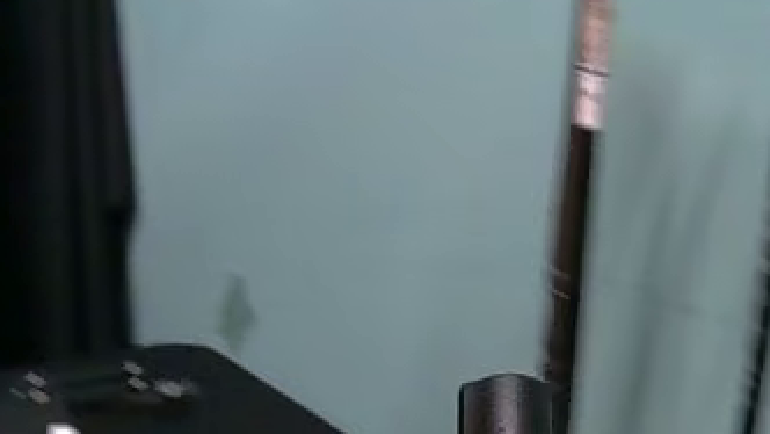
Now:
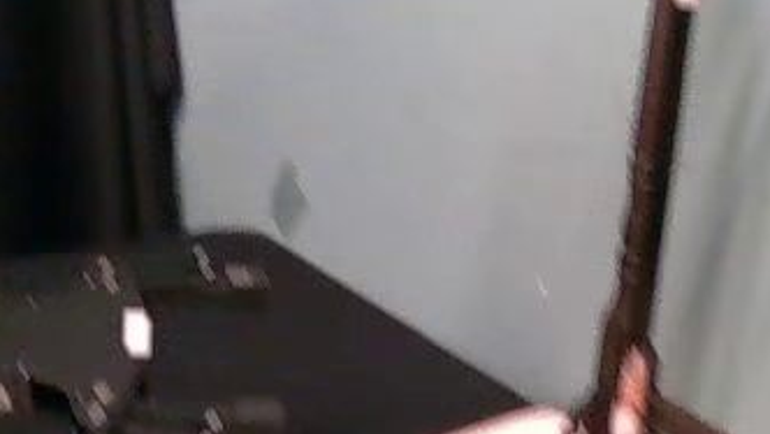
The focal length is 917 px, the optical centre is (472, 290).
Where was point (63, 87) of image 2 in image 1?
[17, 204]
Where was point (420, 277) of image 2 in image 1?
[364, 390]
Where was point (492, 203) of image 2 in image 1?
[432, 316]
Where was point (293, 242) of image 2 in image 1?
[240, 355]
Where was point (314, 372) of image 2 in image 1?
out of view
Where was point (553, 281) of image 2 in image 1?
hidden
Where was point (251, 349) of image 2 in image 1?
out of view
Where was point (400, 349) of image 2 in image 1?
out of view
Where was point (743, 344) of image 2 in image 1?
out of view
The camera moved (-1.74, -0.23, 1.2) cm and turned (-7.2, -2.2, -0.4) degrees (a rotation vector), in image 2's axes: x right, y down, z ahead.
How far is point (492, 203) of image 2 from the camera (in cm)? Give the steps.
Same point in image 1: (432, 316)
Lens distortion: small
With the camera's turn undone = (432, 316) rotated by (7.2, 2.2, 0.4) degrees = (467, 200)
Parallax in x = 467 - 492 = -25 px
Pixels from centre = 467 - 472 = -5 px
Depth = (focal length * move right - pixels from centre * move ahead) / parallax = (917 * (-1.74) - (-5) * 1.2) / (-25) = (-1595.58 - (-6)) / (-25) = -1589.58 / (-25) = 63.6 cm
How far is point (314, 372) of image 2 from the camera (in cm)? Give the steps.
Same point in image 1: out of view, so can't triangulate
Depth by eye ~ 63.7 cm
